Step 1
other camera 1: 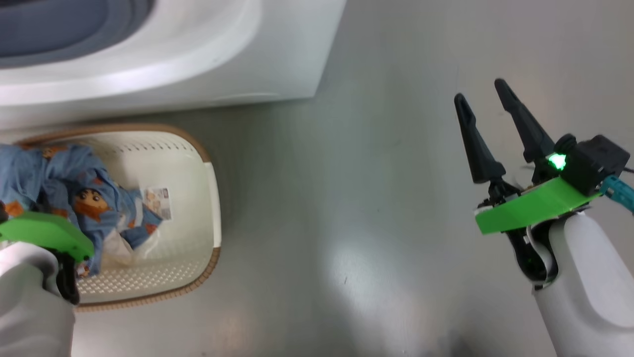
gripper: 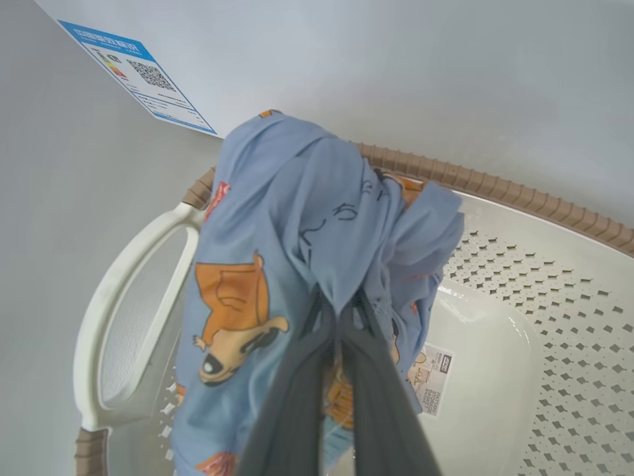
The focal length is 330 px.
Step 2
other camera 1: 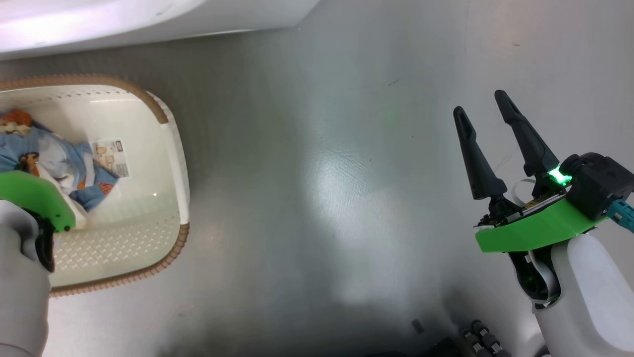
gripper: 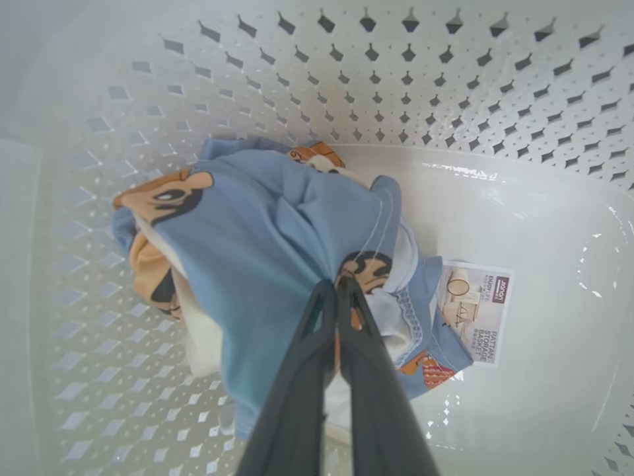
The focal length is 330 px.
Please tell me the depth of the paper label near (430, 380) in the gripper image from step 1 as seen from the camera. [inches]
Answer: 10.3 in
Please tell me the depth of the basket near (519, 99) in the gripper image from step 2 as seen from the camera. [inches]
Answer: 4.1 in
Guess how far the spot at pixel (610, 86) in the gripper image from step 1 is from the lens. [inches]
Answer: 4.0 in
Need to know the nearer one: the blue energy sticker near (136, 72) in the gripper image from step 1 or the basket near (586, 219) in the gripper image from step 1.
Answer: the basket
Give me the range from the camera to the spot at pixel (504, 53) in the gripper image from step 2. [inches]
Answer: 3.3 in
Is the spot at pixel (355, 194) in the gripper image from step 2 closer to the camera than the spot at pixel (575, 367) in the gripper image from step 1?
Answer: yes
